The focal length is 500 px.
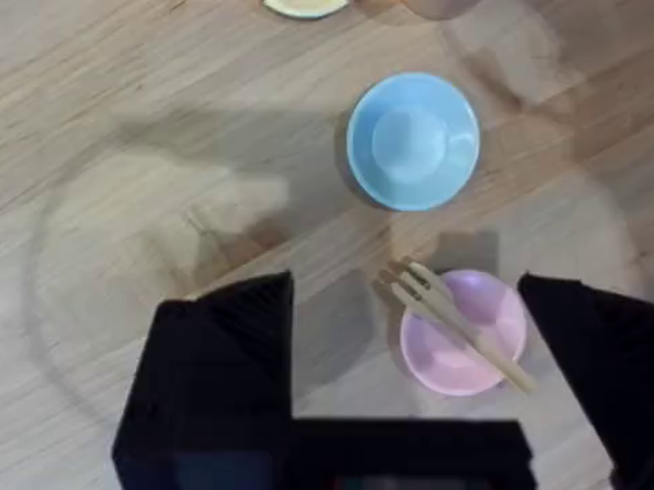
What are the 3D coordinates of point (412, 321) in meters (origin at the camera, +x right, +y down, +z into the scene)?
(0.052, 0.047, 0.308)

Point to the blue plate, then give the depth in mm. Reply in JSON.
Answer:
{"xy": [412, 140], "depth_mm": 301}

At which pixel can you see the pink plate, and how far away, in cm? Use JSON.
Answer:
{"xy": [453, 365], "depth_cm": 31.9}

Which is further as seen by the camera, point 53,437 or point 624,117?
point 624,117

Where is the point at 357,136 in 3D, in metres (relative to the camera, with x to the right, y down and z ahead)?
(0.018, -0.063, 0.291)

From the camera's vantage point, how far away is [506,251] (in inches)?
12.68

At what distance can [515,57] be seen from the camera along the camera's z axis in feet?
1.019

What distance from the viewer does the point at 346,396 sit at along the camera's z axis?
0.316 m

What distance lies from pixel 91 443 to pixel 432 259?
23.9cm

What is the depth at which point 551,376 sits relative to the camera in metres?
0.335

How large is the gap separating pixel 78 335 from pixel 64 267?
0.137ft

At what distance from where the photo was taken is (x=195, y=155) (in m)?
0.287

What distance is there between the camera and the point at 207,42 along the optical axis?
28.2 centimetres

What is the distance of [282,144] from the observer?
29.4cm

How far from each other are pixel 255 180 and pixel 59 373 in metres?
0.165

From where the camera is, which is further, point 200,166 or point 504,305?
point 504,305

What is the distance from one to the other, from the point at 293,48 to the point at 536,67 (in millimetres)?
149

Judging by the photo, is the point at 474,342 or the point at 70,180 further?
the point at 474,342

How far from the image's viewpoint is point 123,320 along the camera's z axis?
290 mm
